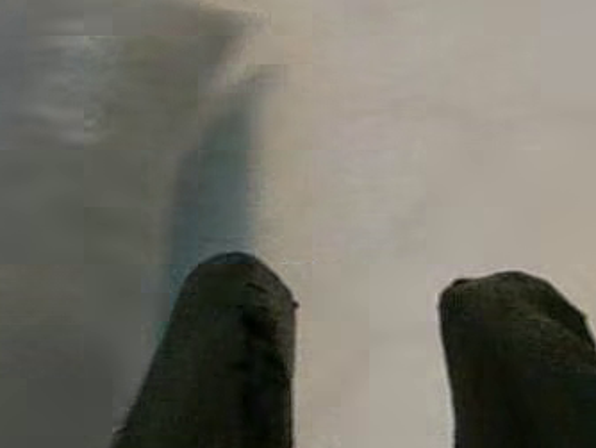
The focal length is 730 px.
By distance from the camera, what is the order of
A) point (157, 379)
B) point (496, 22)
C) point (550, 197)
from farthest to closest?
point (496, 22)
point (550, 197)
point (157, 379)

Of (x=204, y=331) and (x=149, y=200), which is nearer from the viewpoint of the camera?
(x=204, y=331)

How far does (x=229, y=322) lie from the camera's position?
75 millimetres

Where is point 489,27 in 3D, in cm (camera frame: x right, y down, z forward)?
(9.0, -9.2, 34.0)

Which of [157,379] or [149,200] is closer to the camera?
[157,379]

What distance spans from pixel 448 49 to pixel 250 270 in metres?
0.283

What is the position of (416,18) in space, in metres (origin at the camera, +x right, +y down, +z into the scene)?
(0.062, -0.106, 0.377)

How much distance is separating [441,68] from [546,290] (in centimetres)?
26.5

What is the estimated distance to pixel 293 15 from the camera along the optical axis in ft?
1.473

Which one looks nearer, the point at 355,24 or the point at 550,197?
the point at 550,197

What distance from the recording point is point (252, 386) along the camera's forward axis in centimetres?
6.9

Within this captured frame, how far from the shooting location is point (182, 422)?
6.4 centimetres

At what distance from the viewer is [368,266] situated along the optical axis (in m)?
0.279

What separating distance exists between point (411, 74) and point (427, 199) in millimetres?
86

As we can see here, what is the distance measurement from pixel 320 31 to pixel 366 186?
0.477 ft

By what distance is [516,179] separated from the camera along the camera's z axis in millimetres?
271

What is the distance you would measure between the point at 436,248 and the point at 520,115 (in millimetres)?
70

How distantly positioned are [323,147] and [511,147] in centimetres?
9.4

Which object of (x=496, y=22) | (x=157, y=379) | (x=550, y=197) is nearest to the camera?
(x=157, y=379)

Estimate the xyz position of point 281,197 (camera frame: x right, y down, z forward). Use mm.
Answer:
(-8, -12, 335)

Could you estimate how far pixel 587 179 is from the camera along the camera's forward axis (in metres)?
0.254

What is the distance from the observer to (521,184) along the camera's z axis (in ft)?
0.877

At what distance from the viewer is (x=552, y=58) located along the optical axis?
305mm
